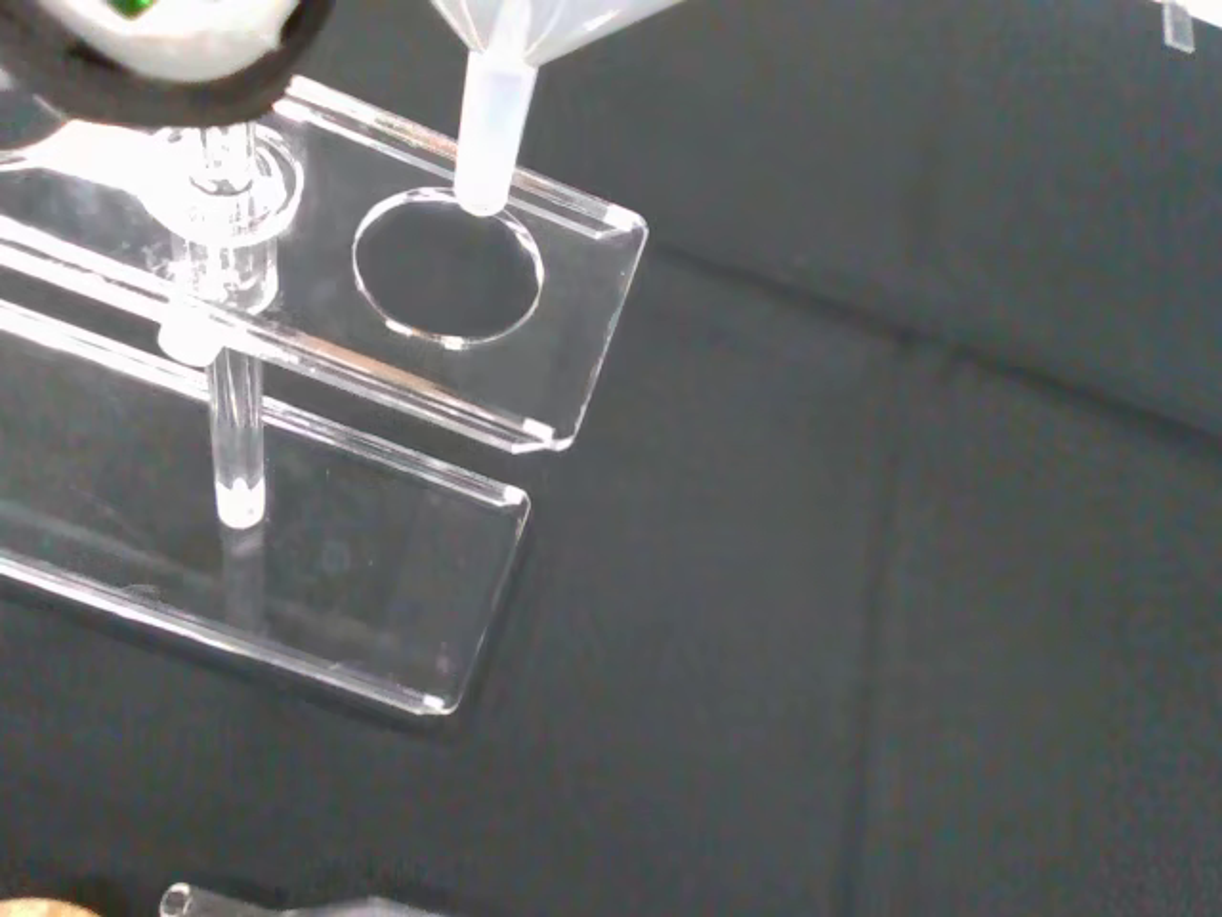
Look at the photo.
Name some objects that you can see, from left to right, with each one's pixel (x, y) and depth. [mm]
- clear glass tube: [235, 381], 344 mm
- clear acrylic rack: [325, 239], 277 mm

